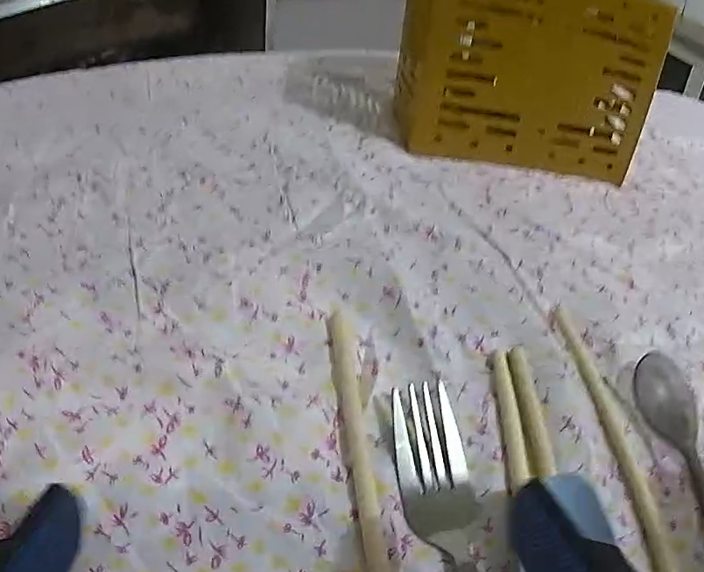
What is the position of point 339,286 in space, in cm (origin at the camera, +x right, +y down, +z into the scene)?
(-0.5, 0.0, 21.6)

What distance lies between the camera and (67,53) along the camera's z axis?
77.6 cm

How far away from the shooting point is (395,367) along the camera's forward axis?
7.47 inches

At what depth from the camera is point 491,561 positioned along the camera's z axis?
0.141m

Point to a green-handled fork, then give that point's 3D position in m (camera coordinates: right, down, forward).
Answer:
(468, 570), at (0.035, 0.080, 0.137)

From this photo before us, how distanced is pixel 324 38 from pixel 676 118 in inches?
31.92

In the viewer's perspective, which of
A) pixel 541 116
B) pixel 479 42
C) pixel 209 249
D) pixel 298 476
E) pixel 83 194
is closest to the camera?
pixel 298 476

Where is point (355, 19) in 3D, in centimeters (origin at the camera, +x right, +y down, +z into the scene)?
(2.0, -59.7, 111.1)

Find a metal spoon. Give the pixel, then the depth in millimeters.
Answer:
(673, 404), 183 millimeters

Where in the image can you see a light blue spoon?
[576,509]

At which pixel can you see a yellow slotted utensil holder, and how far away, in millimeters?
(529, 67), 277 millimeters

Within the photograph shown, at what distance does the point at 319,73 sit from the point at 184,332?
26.6 centimetres

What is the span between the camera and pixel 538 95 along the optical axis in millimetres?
288

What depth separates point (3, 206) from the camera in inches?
9.22

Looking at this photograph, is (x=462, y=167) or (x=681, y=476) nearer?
(x=681, y=476)

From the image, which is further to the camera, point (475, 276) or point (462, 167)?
point (462, 167)

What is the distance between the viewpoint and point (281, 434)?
164 millimetres

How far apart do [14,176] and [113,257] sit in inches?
4.22

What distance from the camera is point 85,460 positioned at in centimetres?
14.6

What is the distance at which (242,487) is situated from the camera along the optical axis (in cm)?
14.9

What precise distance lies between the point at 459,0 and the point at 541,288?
0.153 m
